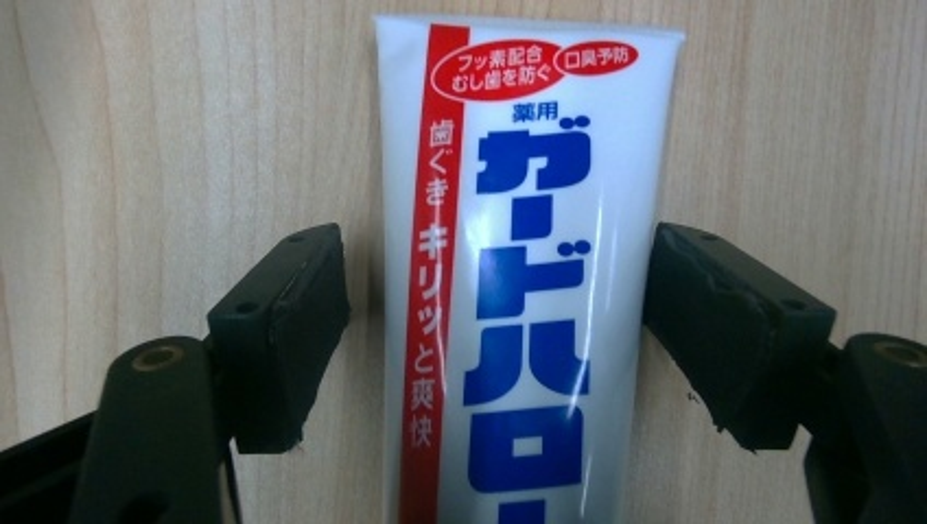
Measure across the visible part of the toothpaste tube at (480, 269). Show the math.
Physical size ≈ 4.6 cm
Edges: (388, 269), (643, 269)
Apparent size = 643 - 388 = 255 px
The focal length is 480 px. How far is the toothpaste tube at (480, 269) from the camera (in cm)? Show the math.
Depth = focal length × physical size / apparent size = 480 × 4.6 / 255 = 8.7 cm
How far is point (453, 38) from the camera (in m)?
0.087
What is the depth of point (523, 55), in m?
0.087
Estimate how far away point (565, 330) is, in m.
0.087
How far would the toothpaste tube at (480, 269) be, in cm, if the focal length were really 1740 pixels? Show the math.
Depth = focal length × physical size / apparent size = 1740 × 4.6 / 255 = 31.4 cm
